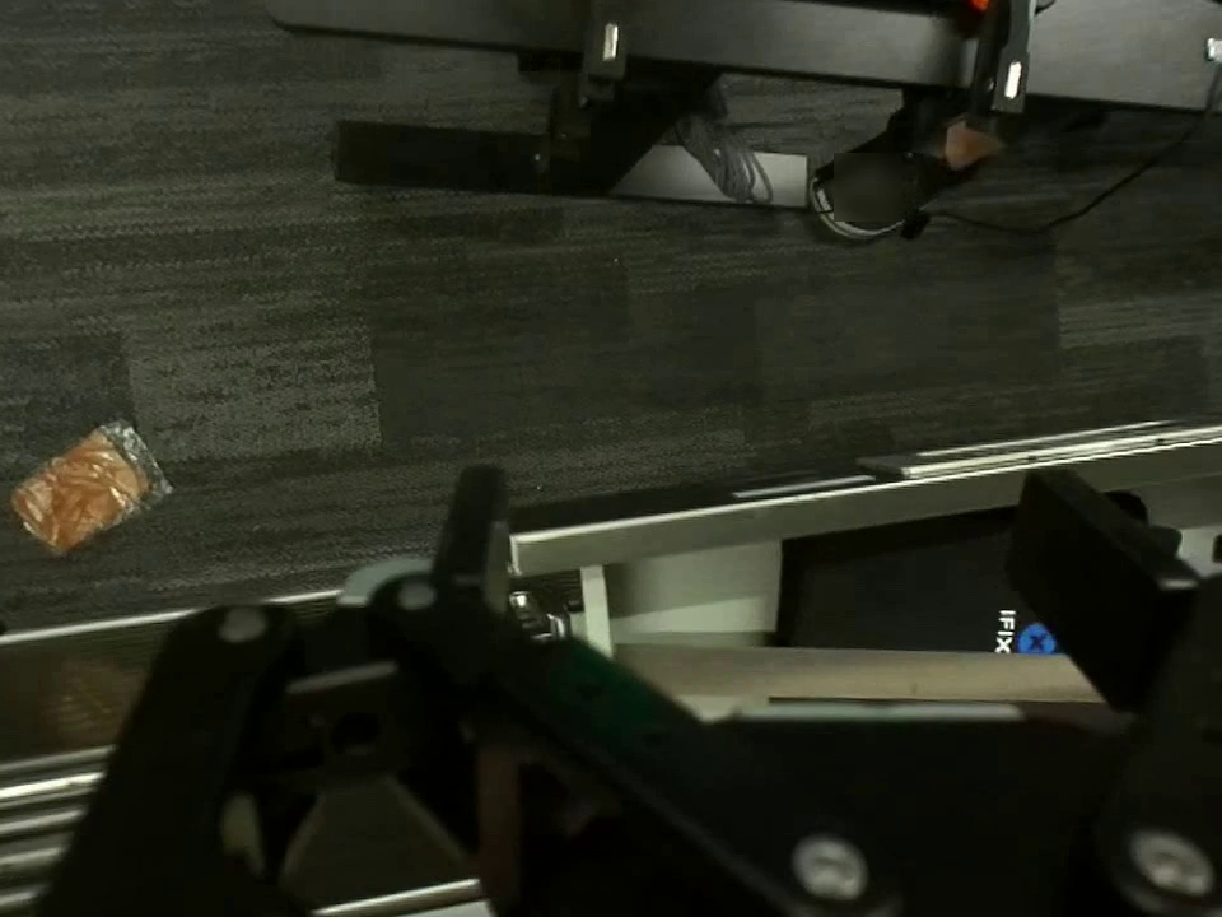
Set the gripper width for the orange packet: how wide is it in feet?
0.4ft
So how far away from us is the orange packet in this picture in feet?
4.1ft
